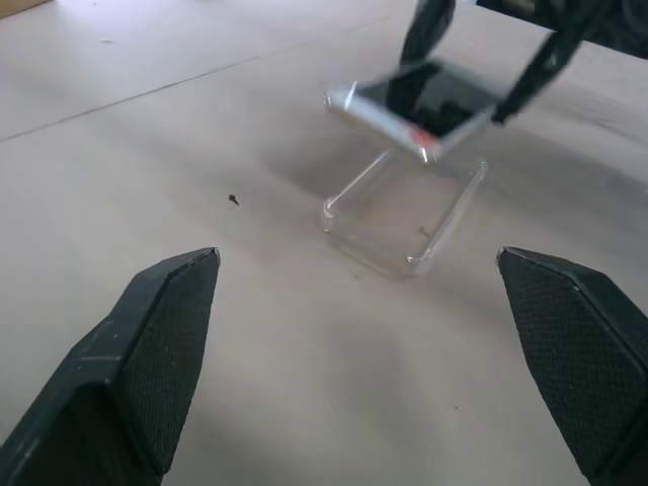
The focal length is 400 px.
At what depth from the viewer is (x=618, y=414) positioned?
0.060m

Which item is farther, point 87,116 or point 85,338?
point 87,116

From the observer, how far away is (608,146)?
0.289 meters

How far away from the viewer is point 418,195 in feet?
0.709

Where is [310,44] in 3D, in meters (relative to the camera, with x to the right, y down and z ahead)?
(-0.012, -0.177, 0.350)

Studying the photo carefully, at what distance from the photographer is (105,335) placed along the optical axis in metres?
0.061

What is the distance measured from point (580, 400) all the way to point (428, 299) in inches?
3.80

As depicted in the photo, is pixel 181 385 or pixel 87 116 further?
pixel 87 116

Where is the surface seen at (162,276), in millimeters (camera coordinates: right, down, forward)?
(-30, 6, 74)

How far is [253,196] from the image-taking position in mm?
197

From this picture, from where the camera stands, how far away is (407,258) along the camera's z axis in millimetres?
180

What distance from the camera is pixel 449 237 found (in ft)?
0.643

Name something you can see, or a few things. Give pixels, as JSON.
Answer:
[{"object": "clear plastic phone case", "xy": [406, 217]}]

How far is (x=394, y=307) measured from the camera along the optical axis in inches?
6.29

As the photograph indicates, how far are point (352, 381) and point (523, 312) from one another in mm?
64

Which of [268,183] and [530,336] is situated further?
[268,183]

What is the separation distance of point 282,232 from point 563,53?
16.6cm

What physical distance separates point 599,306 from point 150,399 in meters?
0.076
